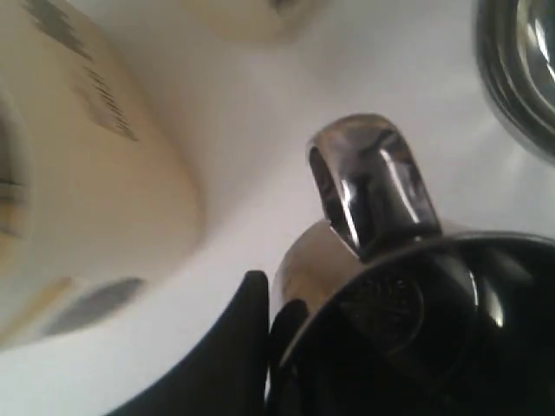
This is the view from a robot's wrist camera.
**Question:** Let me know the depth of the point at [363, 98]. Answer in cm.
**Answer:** 26.8 cm.

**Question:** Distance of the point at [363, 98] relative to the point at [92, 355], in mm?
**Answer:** 281 mm.

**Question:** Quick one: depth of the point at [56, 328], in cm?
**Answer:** 25.5 cm.

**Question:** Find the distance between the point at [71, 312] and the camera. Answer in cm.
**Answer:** 24.8 cm.

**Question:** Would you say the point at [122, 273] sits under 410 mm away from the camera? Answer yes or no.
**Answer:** Yes.

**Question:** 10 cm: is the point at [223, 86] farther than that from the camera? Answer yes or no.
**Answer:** Yes.

